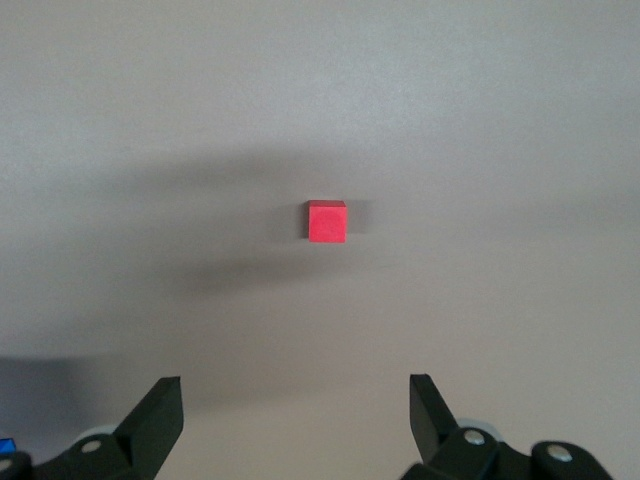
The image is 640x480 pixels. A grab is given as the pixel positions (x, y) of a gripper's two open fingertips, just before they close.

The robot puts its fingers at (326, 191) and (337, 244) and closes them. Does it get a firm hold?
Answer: Yes

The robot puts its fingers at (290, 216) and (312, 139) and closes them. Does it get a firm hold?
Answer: No

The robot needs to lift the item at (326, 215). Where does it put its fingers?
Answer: [[297, 218], [353, 219]]

